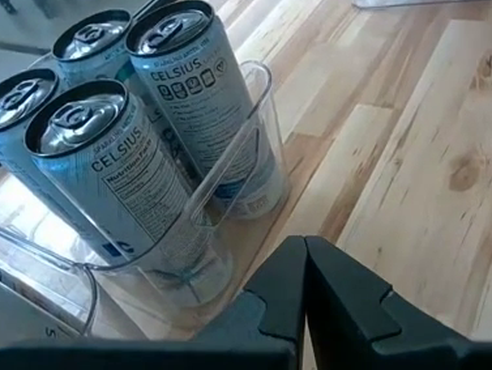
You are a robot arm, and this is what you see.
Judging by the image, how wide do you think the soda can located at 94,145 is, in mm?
51 mm
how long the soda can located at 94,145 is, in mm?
155 mm
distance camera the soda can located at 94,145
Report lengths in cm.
18.8 cm
